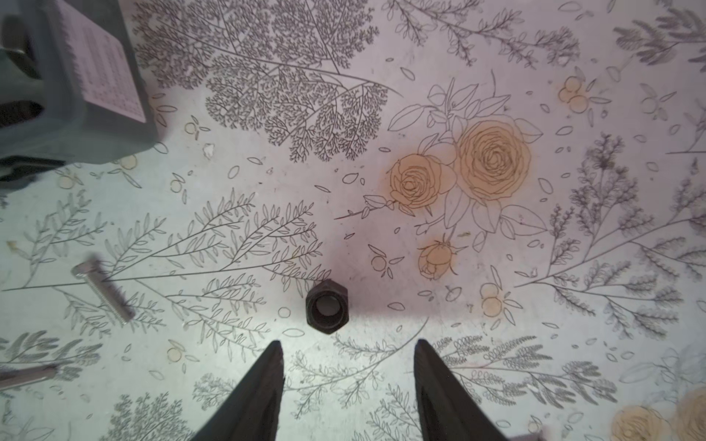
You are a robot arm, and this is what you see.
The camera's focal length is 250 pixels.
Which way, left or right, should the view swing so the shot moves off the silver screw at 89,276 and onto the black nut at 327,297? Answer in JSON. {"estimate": "right"}
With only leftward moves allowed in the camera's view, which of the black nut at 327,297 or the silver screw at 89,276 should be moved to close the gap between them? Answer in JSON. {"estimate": "the black nut"}
